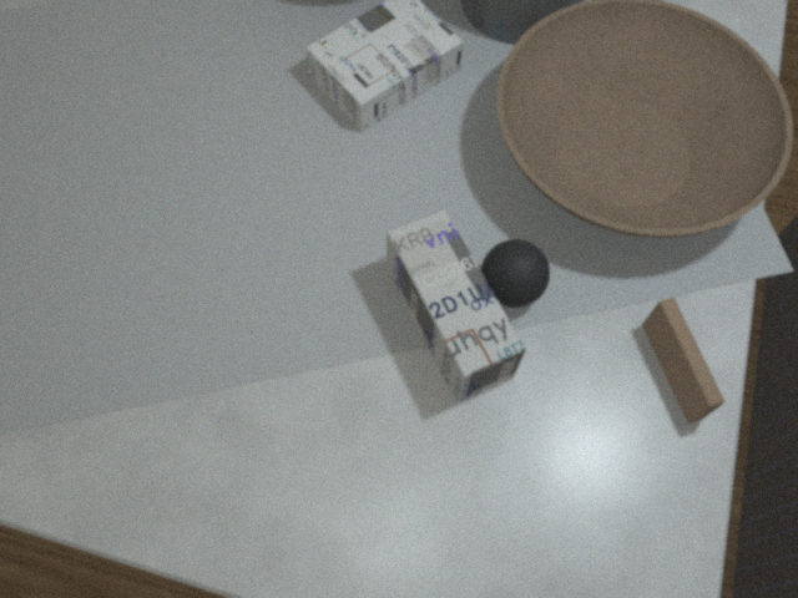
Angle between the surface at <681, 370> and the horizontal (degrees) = 90
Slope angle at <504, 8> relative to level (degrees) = 84
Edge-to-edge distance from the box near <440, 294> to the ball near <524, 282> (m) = 0.006
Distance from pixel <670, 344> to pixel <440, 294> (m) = 0.131
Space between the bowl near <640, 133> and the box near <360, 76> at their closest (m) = 0.041
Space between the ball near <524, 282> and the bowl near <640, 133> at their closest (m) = 0.025
